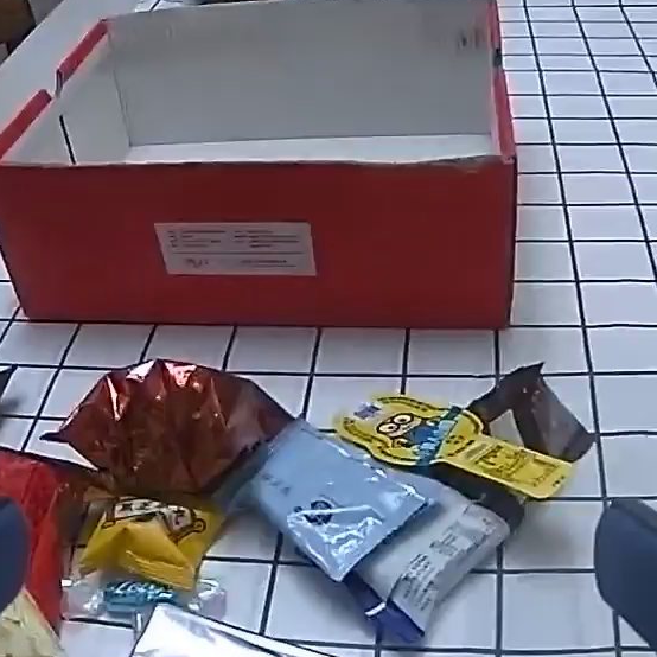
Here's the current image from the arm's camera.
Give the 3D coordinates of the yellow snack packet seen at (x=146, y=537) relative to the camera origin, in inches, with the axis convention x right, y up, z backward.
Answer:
(-2.8, -3.9, -13.9)
